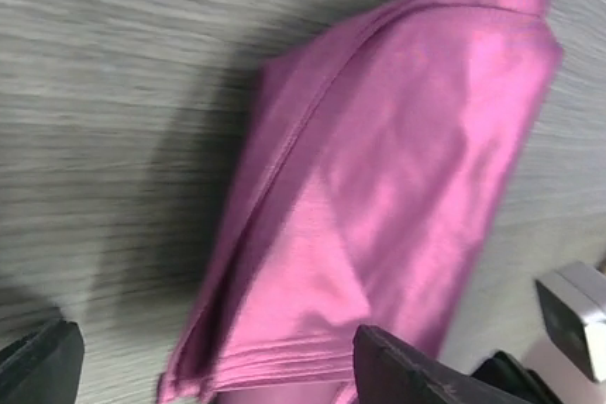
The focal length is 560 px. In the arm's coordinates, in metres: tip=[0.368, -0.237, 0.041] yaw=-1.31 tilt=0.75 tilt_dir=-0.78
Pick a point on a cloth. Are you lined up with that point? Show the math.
Cloth: pixel (388, 128)
Spot straight below the gripper: (198, 321)
Error right in the image ≈ 0.091 m
Error up in the image ≈ 0.036 m
Image right, in the arm's axes = (cos(yaw), sin(yaw)) = (cos(-1.31), sin(-1.31)) = (0.258, -0.966)
Image up, in the arm's axes = (-sin(yaw), cos(yaw)) = (0.966, 0.258)
Move = error right × image right + error up × image up = 0.091 × (0.258, -0.966) + 0.036 × (0.966, 0.258) = (0.058, -0.079) m
New position = tip + move = (0.368, -0.237) + (0.058, -0.079) = (0.426, -0.316) m
Length of the move = √(0.058² + (-0.079)²) = 0.098 m
Lined up (within 0.02 m)? 0.098 ≥ 0.02, so no
